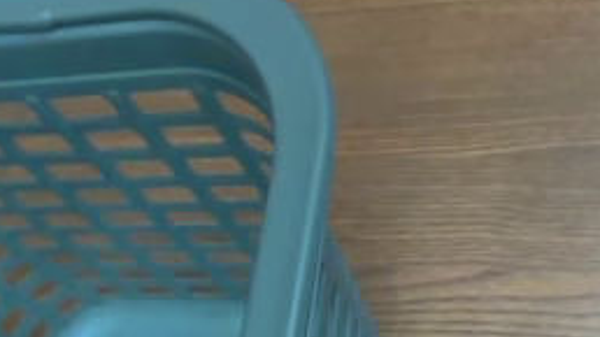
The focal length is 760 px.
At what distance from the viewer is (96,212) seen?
1.276 ft

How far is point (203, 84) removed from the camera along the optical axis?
275 millimetres

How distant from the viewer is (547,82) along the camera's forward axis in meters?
0.507

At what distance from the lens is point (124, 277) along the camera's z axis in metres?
0.467

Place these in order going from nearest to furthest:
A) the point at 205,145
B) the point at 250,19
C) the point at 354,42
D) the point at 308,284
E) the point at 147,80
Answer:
the point at 308,284
the point at 250,19
the point at 147,80
the point at 205,145
the point at 354,42

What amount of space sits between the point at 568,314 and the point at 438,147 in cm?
14.6

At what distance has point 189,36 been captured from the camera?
25.3 centimetres

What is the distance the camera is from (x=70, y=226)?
1.342ft

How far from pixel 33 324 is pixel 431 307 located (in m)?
0.246

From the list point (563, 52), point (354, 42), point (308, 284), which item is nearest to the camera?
point (308, 284)

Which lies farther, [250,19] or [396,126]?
[396,126]

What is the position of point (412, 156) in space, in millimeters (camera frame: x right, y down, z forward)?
(78, -8, 517)

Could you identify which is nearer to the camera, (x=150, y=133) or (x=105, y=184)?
(x=150, y=133)

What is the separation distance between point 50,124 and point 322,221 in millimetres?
160

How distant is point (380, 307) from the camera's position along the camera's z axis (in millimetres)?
475

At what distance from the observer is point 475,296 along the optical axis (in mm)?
456

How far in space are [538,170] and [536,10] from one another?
0.129 m

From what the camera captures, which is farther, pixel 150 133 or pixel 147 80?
pixel 150 133

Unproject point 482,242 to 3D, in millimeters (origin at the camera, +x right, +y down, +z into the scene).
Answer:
(117, 47, 471)

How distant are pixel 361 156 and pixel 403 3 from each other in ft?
0.430

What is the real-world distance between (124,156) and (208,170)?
35mm

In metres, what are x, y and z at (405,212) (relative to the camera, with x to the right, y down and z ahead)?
(0.071, 0.030, 0.500)

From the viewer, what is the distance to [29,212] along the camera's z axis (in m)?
0.402
